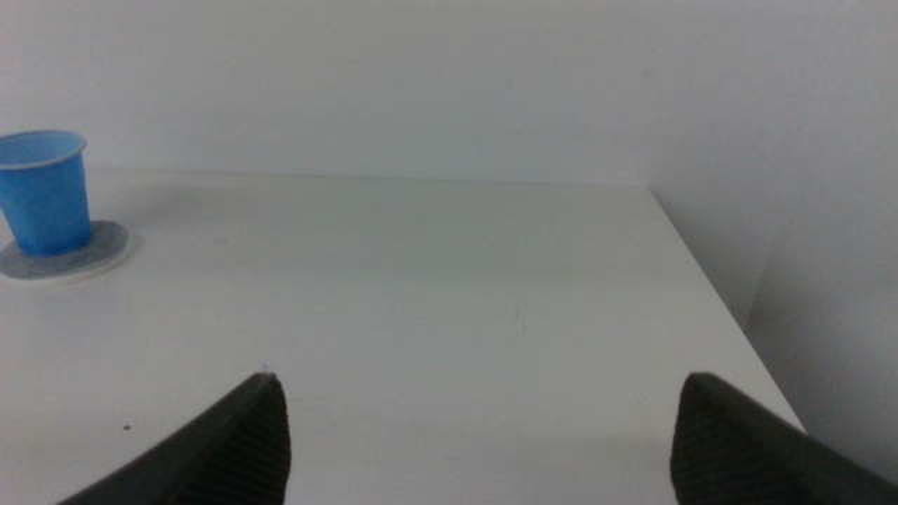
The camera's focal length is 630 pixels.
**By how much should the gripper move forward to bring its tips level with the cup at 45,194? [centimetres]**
Roughly 33.2 cm

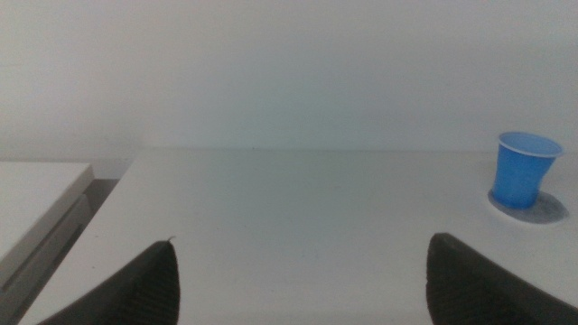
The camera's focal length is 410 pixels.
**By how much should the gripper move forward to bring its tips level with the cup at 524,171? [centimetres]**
Roughly 33.0 cm

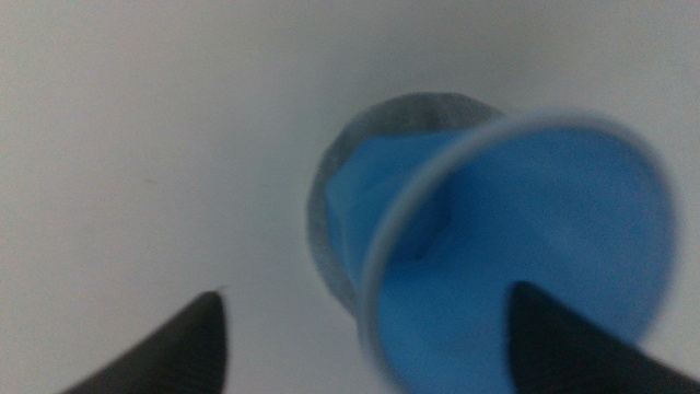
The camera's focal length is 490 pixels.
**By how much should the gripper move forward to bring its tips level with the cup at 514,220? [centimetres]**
Roughly 7.3 cm

